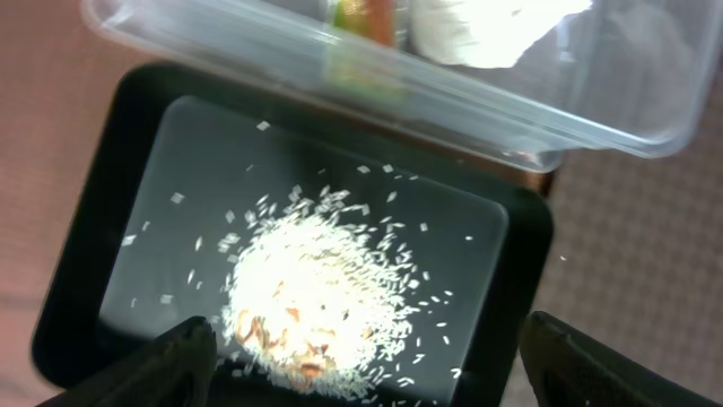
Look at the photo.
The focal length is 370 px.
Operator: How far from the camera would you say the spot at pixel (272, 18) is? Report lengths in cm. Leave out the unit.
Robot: 14.6
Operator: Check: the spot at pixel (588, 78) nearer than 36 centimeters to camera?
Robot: Yes.
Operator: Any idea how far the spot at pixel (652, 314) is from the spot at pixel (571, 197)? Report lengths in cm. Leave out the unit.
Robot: 12.0
